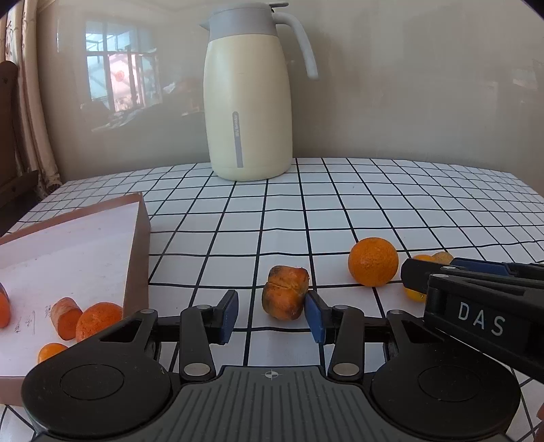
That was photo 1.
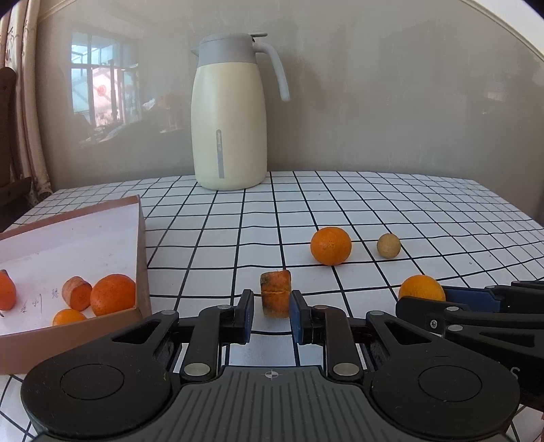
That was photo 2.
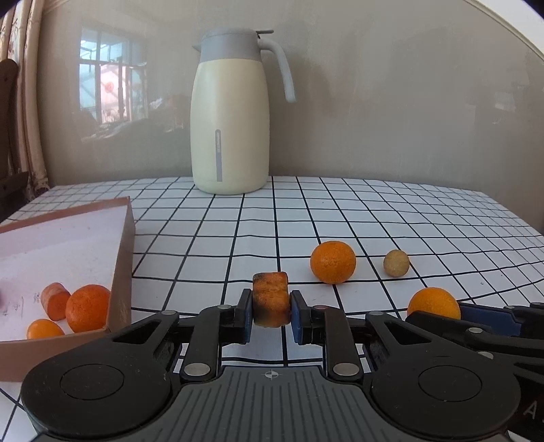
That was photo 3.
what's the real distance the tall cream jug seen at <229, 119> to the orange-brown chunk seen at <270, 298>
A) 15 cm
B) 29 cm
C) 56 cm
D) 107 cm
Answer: B) 29 cm
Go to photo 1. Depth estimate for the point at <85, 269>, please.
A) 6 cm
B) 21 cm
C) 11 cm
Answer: B) 21 cm
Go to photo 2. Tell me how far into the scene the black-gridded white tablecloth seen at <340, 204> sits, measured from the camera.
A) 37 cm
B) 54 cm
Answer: A) 37 cm
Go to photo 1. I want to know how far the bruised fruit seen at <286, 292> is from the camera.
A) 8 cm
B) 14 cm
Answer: B) 14 cm
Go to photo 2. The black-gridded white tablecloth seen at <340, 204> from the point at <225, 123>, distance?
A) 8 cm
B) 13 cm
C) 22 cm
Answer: C) 22 cm
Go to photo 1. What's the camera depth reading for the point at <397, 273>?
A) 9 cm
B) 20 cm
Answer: B) 20 cm
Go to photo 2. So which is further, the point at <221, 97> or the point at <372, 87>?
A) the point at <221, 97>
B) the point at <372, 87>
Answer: B) the point at <372, 87>
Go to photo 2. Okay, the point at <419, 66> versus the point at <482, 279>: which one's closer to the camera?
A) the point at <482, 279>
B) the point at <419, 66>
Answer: A) the point at <482, 279>
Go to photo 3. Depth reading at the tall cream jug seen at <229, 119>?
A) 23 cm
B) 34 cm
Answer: B) 34 cm
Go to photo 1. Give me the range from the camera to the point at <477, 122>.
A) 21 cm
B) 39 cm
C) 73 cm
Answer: B) 39 cm
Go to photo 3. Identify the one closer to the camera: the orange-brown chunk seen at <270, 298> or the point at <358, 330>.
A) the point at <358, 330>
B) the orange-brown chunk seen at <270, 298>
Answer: A) the point at <358, 330>
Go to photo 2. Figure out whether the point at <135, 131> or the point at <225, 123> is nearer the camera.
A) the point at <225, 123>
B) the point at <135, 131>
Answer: A) the point at <225, 123>
